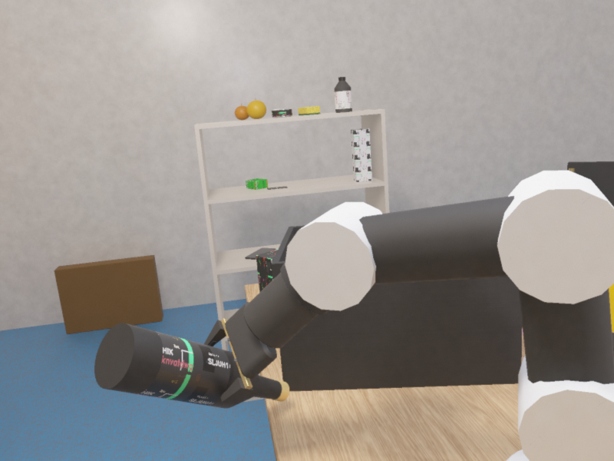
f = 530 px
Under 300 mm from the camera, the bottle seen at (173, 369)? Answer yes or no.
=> no
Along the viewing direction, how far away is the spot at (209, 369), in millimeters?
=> 674 mm
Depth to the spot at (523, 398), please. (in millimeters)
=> 541 mm
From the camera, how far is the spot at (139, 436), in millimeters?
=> 2113 mm
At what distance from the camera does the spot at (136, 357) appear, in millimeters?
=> 595 mm
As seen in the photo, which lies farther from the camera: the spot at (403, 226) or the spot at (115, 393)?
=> the spot at (115, 393)
